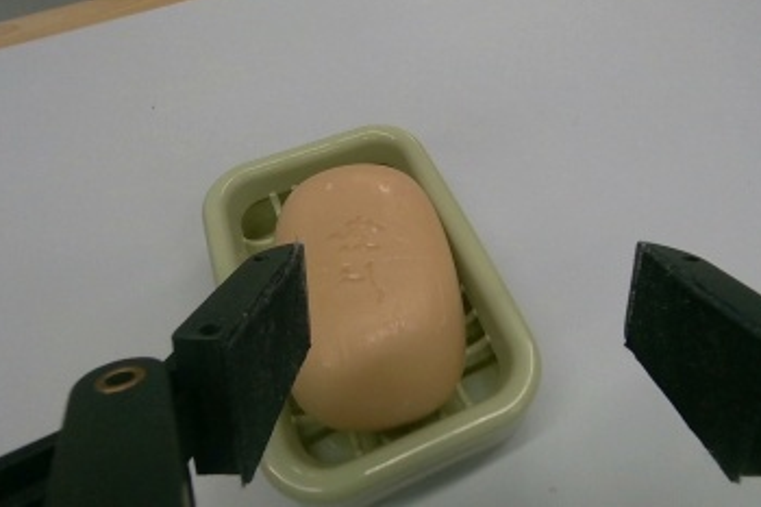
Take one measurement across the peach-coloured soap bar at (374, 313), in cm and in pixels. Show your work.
Physical size ≈ 8.3 cm
Edges: (359, 163), (386, 429)
Size in the image = √((386 - 359)² + (429 - 163)²) = 267 px
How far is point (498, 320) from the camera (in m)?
0.145
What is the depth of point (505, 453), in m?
0.153
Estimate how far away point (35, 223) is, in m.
0.205
